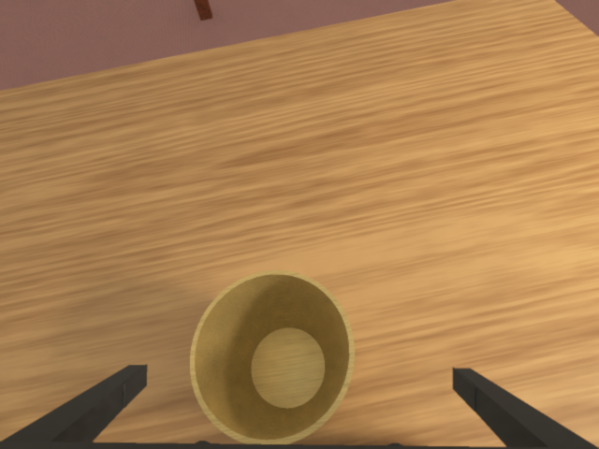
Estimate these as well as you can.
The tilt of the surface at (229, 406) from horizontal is 80 degrees.
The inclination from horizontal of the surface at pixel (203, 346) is 86 degrees.
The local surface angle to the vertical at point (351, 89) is 90 degrees.
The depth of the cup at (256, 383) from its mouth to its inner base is 0.062 meters.
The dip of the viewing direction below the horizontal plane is 59 degrees.
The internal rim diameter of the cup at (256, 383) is 0.071 meters.
